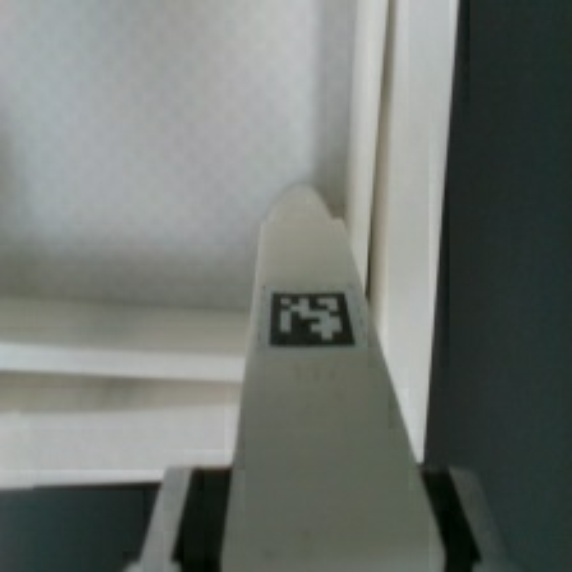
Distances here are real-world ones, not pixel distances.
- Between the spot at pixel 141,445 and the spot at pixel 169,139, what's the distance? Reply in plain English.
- The direct distance between the spot at pixel 141,445 and the spot at pixel 169,139 works out to 7.6 cm.
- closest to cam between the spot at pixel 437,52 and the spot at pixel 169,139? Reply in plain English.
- Between the spot at pixel 437,52 and the spot at pixel 169,139, the one that comes first in depth is the spot at pixel 437,52.
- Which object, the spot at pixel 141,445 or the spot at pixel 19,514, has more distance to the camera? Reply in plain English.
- Given the spot at pixel 141,445 and the spot at pixel 19,514, the farther one from the lens is the spot at pixel 19,514.
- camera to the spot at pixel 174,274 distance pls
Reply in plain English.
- Relative to the camera, the spot at pixel 174,274 sits at a depth of 18.7 cm.
